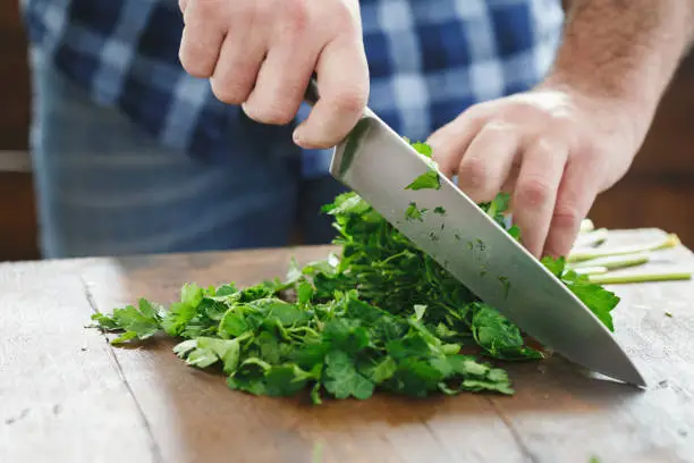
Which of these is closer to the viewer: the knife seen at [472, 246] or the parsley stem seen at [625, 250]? The knife.
